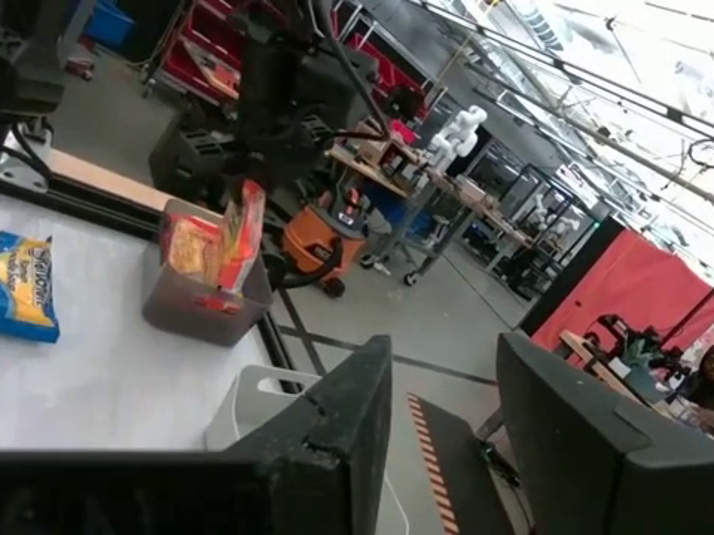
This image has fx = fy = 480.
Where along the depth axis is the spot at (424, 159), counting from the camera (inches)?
Relative to the camera, the spot at (424, 159) sits at a depth of 143.5 in.
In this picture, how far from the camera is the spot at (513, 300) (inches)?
The spot at (513, 300) has a depth from the camera of 205.3 in.
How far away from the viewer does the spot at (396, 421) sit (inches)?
Measured from the camera, the spot at (396, 421) is 91.4 in away.
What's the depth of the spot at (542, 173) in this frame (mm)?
The estimated depth of the spot at (542, 173) from the camera is 4998 mm.
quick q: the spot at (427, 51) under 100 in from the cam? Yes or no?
No.
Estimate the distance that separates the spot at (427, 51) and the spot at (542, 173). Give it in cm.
Taking depth into account, the spot at (427, 51) and the spot at (542, 173) are 177.8 cm apart.
